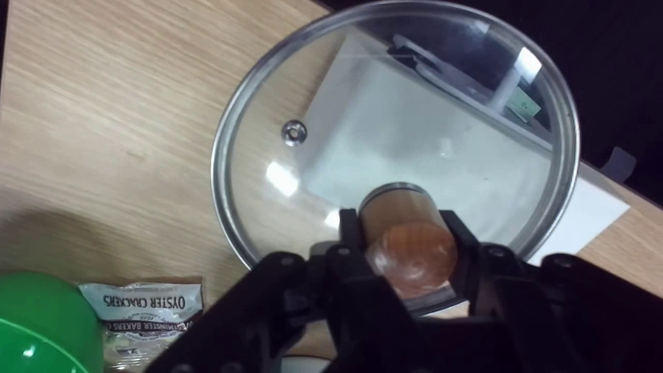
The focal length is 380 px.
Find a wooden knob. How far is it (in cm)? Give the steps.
Position in the image: (413, 254)
Opposite edges: (389, 228), (443, 283)
Span in the image = sqrt((443 - 389)^2 + (283 - 228)^2) = 77 px
Real span: about 3.0 cm
Distance = focal length * real span / span in the image = 380 * 3.0 / 77 = 14.8 cm
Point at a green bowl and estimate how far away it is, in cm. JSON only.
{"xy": [49, 324], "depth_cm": 26.9}
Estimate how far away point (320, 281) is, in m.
0.12
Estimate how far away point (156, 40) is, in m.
0.23
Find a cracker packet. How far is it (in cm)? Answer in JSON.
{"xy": [148, 311], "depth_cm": 32.2}
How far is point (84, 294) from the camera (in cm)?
32.4
